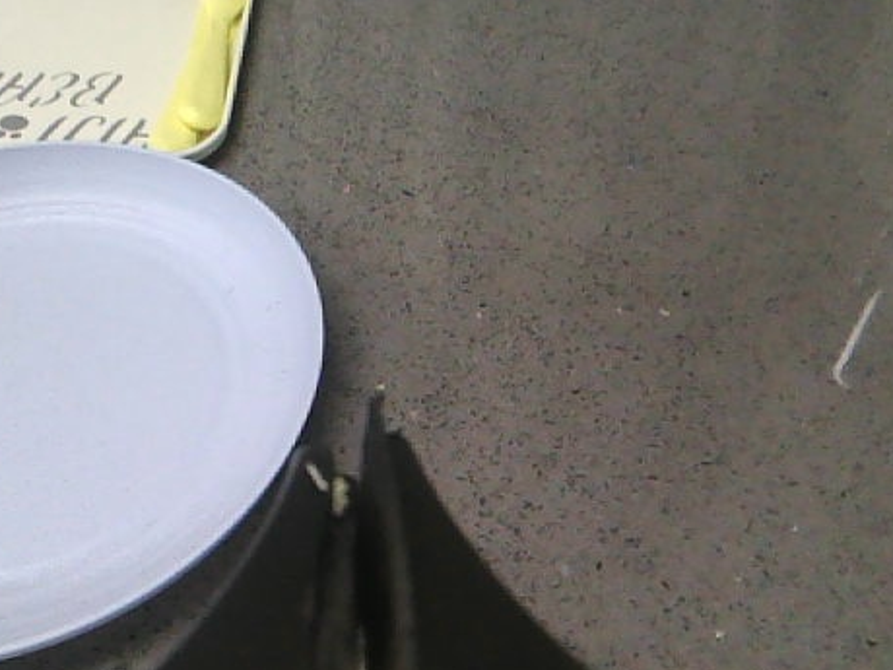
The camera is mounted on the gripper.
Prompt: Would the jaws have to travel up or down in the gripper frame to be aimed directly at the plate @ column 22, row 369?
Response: Down

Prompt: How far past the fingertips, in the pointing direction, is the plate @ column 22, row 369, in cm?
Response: 22.6 cm

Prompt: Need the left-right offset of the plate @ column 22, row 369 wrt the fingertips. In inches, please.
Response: Left: 4.9 in

